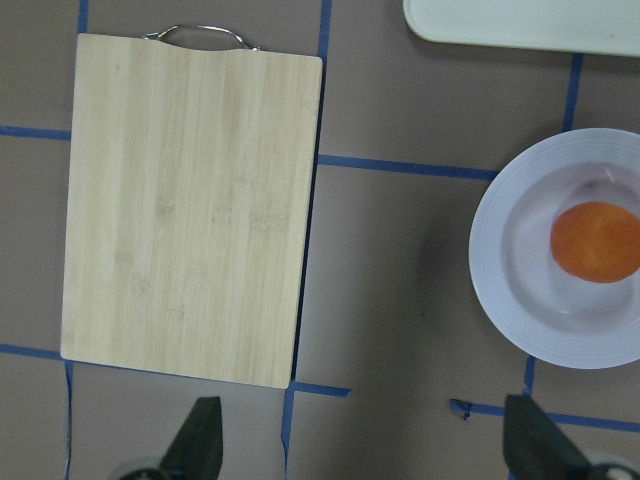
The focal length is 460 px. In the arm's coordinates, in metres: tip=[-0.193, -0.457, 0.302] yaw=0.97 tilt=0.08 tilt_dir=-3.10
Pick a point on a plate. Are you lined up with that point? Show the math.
Plate: pixel (495, 260)
Spot straight below the gripper: (352, 282)
Offset right in the picture ~ 0.135 m
Offset up in the picture ~ 0.023 m
Picture right, in the arm's axes = (cos(yaw), sin(yaw)) = (cos(0.97), sin(0.97)) = (0.565, 0.825)
Picture up, in the arm's axes = (-sin(yaw), cos(yaw)) = (-0.825, 0.565)
Move = offset right * picture right + offset up * picture up = 0.135 * (0.565, 0.825) + 0.023 * (-0.825, 0.565) = (0.057, 0.124) m
Goal = tip + move = (-0.193, -0.457) + (0.057, 0.124) = (-0.136, -0.333) m
Distance to move = sqrt(0.057**2 + 0.124**2) = 0.136 m
Lined up (within 0.02 m)? 0.136 >= 0.02, so no
